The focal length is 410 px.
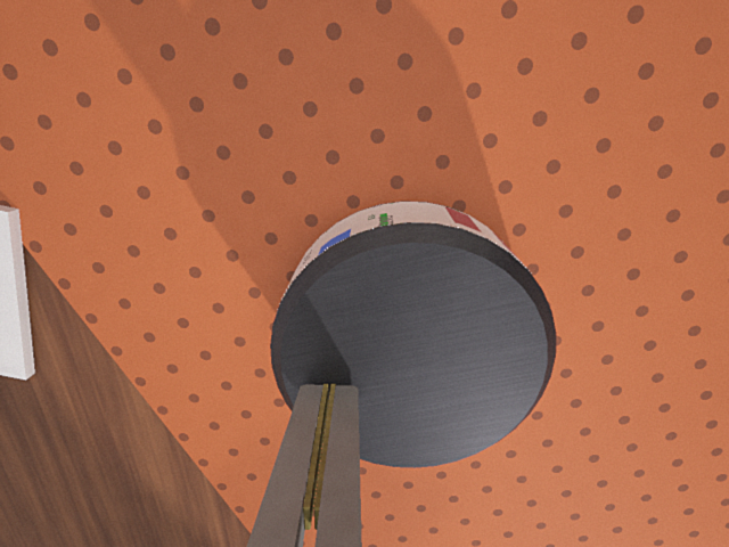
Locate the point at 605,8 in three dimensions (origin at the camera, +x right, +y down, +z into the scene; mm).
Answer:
(67, -74, 116)

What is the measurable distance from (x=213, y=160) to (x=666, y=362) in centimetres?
18.0

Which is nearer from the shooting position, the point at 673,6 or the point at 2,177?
the point at 673,6

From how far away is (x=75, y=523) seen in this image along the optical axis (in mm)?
204

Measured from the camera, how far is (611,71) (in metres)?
0.12

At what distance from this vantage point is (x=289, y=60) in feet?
0.40

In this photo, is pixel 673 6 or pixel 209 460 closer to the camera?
pixel 673 6

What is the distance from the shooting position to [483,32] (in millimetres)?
119

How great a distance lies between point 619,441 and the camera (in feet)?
0.57

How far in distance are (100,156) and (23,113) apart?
1.00 inches

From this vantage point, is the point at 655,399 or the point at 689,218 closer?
the point at 689,218

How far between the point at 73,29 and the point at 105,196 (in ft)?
0.16

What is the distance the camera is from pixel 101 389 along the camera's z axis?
0.567 feet

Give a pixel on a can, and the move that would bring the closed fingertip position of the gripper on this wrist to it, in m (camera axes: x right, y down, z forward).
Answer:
(417, 332), offset (0.025, -0.019, -0.008)

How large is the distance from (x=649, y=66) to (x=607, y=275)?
2.58 inches

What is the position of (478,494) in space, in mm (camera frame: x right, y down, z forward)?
(51, 99, 186)

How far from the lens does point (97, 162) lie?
0.14 m

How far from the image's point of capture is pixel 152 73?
12.5 centimetres
